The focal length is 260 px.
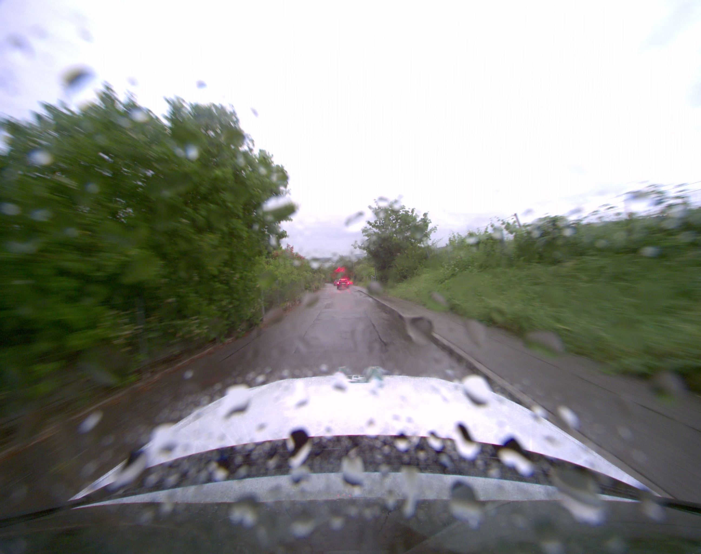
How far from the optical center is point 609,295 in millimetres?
4808

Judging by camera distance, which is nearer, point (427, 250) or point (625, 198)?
point (625, 198)

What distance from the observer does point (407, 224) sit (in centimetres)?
2372

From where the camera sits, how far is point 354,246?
74.9 ft

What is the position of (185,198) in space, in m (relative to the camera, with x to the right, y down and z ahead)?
(-2.69, -1.20, 4.16)

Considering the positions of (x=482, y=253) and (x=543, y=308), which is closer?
(x=543, y=308)

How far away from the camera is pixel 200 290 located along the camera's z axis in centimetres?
485

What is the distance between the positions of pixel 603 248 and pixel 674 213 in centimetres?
176

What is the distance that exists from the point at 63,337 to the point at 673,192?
364 inches

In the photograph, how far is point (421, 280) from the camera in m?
16.0

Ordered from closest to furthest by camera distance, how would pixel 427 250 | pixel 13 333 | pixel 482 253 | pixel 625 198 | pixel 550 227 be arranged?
1. pixel 13 333
2. pixel 625 198
3. pixel 550 227
4. pixel 482 253
5. pixel 427 250

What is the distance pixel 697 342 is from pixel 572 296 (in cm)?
270

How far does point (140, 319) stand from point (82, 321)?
107 cm

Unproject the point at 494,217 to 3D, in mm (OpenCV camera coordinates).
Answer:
(6659, -2728, 12577)

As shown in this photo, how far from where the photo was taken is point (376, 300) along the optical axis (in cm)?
1667

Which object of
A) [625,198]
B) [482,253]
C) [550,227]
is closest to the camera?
[625,198]

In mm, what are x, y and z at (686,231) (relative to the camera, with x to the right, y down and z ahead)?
(5485, -716, 4340)

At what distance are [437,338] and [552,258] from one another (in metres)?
4.55

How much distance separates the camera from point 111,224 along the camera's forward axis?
10.9 ft

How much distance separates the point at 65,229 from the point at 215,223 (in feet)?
6.04

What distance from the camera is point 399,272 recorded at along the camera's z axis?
20.4 m

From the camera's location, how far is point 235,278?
5.93m

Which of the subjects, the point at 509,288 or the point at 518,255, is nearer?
the point at 509,288
